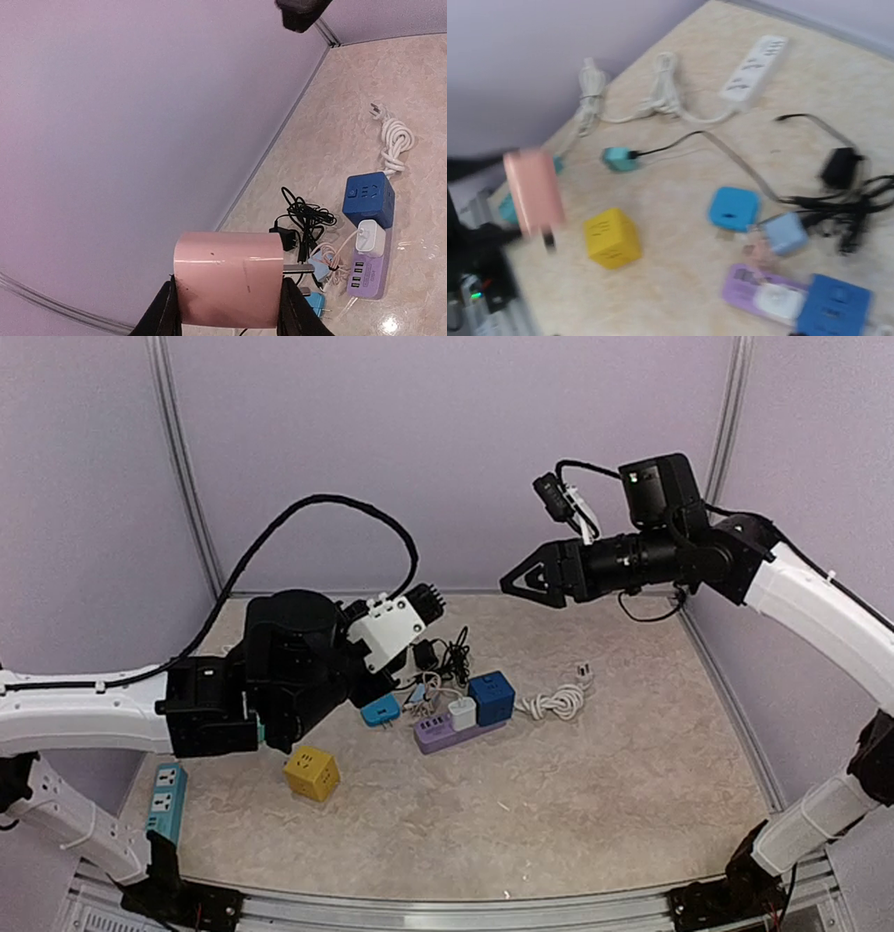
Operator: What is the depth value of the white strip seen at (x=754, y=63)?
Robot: 0.581 meters
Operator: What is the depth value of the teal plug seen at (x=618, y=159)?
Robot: 0.580 meters
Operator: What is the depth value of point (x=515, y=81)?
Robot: 0.695 meters
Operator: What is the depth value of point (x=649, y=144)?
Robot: 0.624 meters
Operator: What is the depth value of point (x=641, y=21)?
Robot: 0.790 meters
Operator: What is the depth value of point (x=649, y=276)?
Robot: 0.485 meters
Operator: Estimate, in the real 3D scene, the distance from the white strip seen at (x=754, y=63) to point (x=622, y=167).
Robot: 0.285 meters
